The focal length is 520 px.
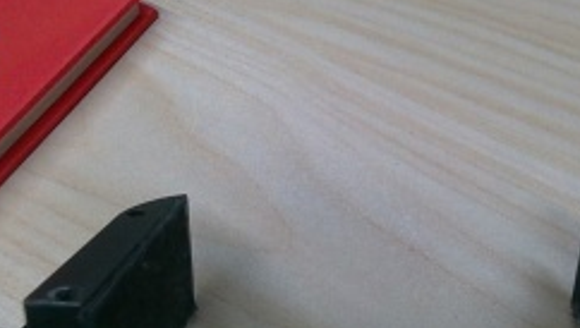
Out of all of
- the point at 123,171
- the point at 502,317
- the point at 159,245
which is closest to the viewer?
the point at 159,245

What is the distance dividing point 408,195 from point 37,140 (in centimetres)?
8.7

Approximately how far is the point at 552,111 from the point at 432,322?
0.062 m

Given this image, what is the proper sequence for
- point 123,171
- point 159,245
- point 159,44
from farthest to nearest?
point 159,44, point 123,171, point 159,245

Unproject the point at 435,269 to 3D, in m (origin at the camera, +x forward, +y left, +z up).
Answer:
(0.104, -0.030, -0.022)

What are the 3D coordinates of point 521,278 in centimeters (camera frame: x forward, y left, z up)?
(10.1, -4.7, -2.3)

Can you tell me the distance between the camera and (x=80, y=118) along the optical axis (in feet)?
0.429

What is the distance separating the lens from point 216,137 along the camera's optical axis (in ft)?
0.411

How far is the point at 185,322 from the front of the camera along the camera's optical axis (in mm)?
96

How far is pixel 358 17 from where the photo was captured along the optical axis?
14.3 centimetres

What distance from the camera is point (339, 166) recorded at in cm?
11.9

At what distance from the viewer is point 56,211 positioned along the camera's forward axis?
11.7 cm

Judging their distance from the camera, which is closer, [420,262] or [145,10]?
[420,262]

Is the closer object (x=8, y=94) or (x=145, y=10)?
(x=8, y=94)

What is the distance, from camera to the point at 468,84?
0.129m

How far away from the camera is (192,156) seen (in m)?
0.123

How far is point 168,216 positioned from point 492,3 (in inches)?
4.47

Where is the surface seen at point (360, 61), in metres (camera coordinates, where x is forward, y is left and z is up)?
(0.135, -0.018, 0.027)

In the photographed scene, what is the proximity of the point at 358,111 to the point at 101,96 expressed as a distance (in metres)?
0.064

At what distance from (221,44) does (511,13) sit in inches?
3.14

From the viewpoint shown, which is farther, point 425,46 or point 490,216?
point 425,46

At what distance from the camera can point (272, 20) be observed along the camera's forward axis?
0.145 m

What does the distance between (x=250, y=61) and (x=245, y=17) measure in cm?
1.6
